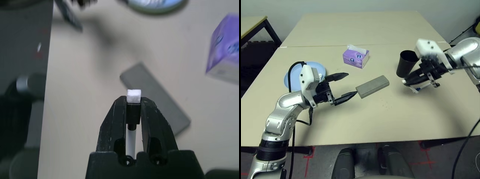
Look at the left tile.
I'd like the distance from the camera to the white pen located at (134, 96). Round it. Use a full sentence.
From the viewpoint of this photo, the white pen located at (134, 96) is 12 cm away.
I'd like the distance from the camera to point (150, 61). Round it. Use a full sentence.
From the viewpoint of this photo, point (150, 61) is 33 cm away.
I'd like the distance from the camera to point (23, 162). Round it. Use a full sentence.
From the viewpoint of this photo, point (23, 162) is 36 cm away.
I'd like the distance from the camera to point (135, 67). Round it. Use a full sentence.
From the viewpoint of this photo, point (135, 67) is 30 cm away.
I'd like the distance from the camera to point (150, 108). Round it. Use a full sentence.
From the viewpoint of this photo, point (150, 108) is 11 cm away.
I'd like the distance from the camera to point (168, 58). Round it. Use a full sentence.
From the viewpoint of this photo, point (168, 58) is 34 cm away.
